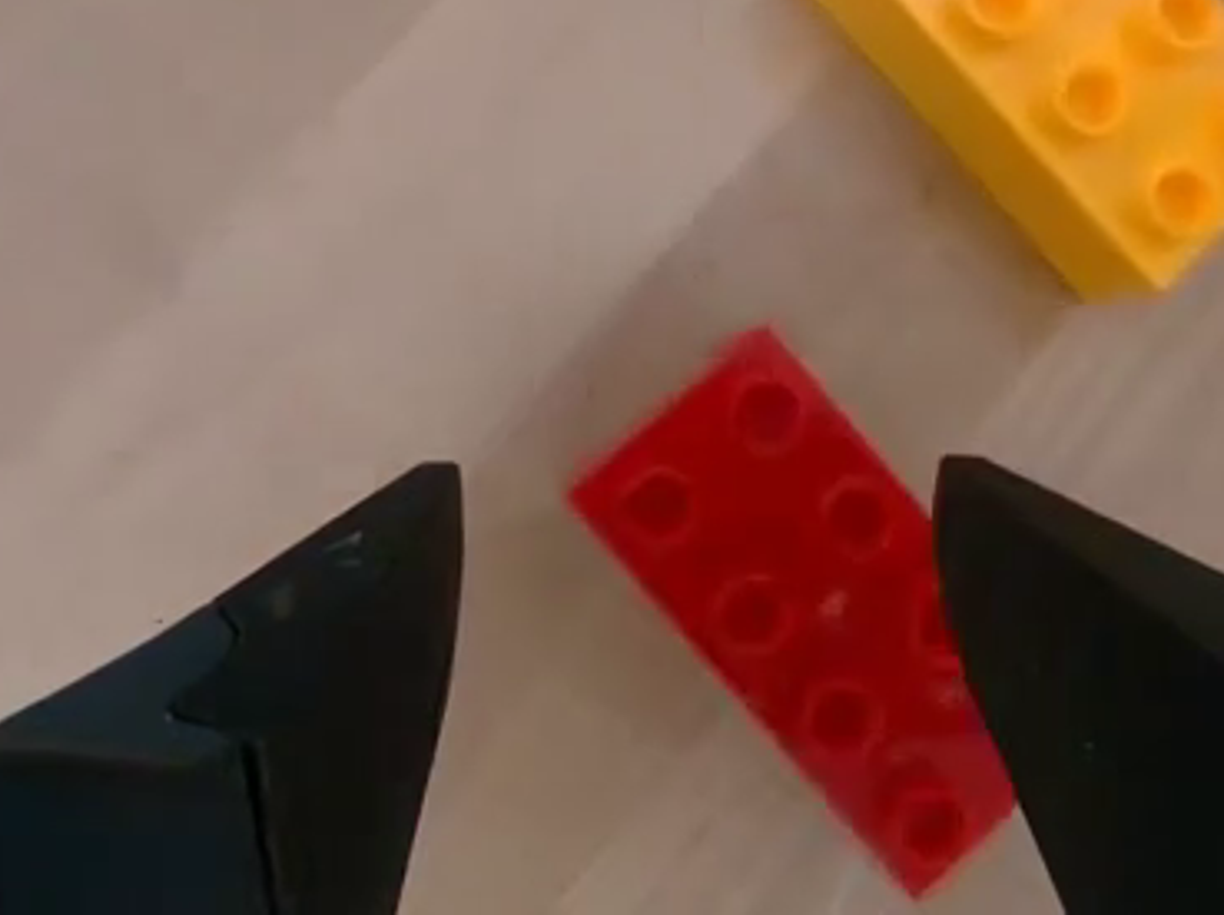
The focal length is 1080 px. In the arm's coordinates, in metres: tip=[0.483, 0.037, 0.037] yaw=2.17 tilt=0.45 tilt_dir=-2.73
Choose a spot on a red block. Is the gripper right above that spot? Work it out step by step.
Red block: at (744, 502)
Where the gripper would land: (672, 505)
Error right in the image ≈ 0.009 m
Error up in the image ≈ 0.000 m
Image right, in the arm's axes = (cos(yaw), sin(yaw)) = (cos(2.17), sin(2.17)) = (-0.564, 0.826)
Image up, in the arm's axes = (-sin(yaw), cos(yaw)) = (-0.826, -0.564)
Move = error right × image right + error up × image up = 0.009 × (-0.564, 0.826) + 0.000 × (-0.826, -0.564) = (-0.005, 0.007) m
Goal = tip + move = (0.483, 0.037) + (-0.005, 0.007) = (0.478, 0.044) m
Length of the move = √((-0.005)² + 0.007²) = 0.009 m
Lined up (within 0.02 m)? 0.009 < 0.02, so yes
